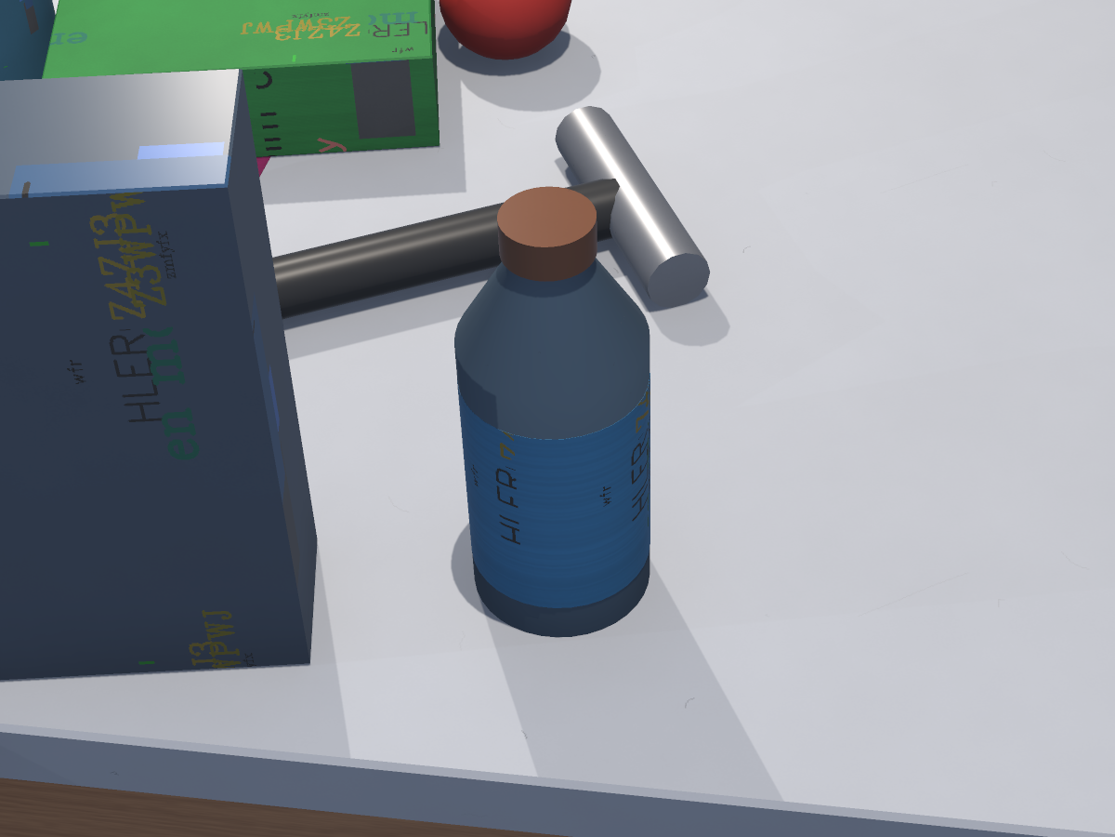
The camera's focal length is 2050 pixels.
Width-wise, the bottle located at (556,425) comes in at 0.06 m.
